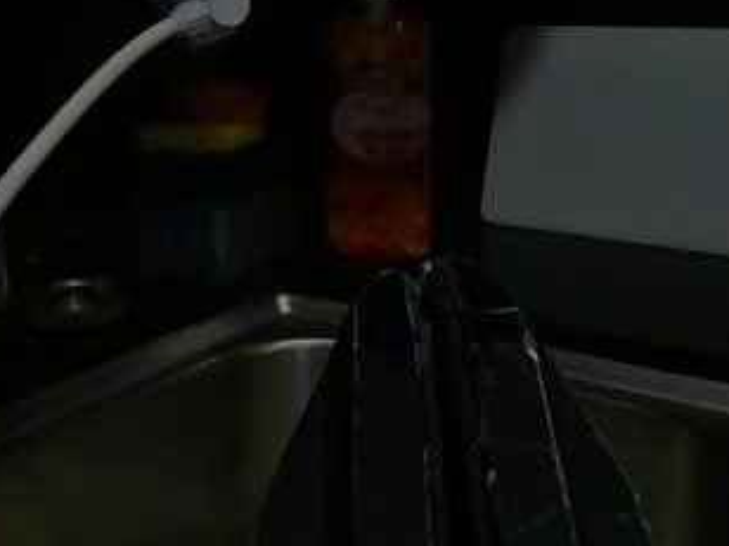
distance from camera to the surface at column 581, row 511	73 millimetres.
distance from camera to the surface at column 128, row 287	711 millimetres.
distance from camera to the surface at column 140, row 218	738 millimetres.
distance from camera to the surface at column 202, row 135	716 millimetres.
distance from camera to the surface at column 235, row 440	691 millimetres.
